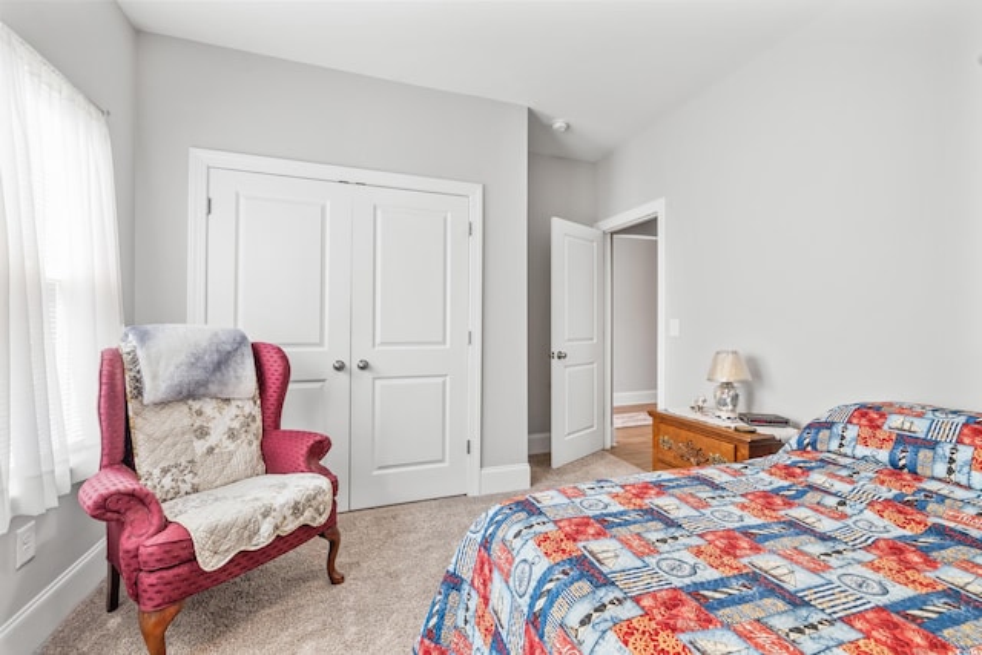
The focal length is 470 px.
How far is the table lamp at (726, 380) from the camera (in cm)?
252.3
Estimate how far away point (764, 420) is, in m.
2.35
